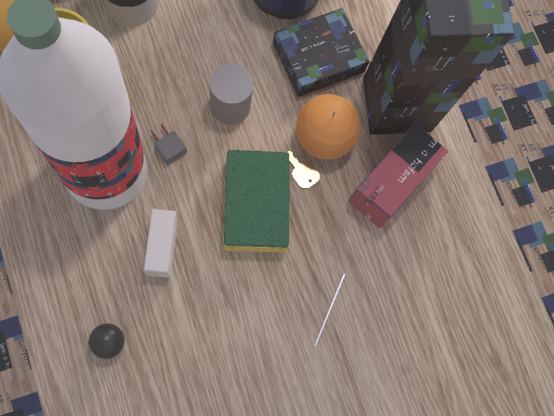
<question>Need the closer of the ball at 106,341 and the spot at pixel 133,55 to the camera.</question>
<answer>The ball at 106,341</answer>
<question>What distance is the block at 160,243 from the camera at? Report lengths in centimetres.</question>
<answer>68.2 centimeters</answer>
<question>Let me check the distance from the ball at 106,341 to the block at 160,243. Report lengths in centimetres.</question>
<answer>10.8 centimeters</answer>
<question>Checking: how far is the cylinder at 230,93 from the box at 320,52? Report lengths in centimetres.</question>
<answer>12.2 centimeters</answer>
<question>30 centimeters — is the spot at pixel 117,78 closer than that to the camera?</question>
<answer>Nope</answer>
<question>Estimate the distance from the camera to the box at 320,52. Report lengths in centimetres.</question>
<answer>75.5 centimeters</answer>
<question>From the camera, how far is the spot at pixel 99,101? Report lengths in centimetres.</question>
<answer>49.5 centimeters</answer>
